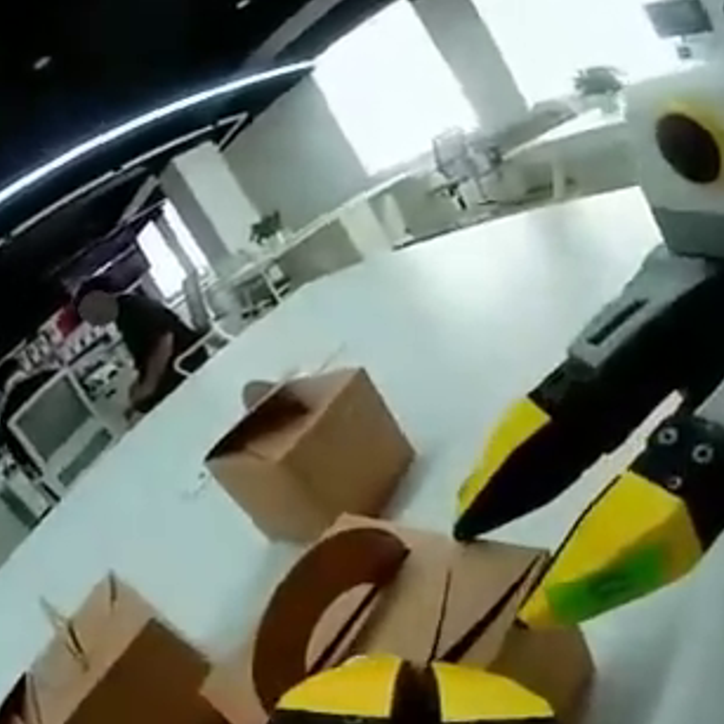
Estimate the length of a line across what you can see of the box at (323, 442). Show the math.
Actual size ≈ 12.4 cm
Opposite edges: (234, 496), (385, 405)
Apparent size = √((385 - 234)² + (496 - 405)²) = 176 px
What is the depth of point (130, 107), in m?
3.04
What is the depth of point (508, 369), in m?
0.41
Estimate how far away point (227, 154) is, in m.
5.27
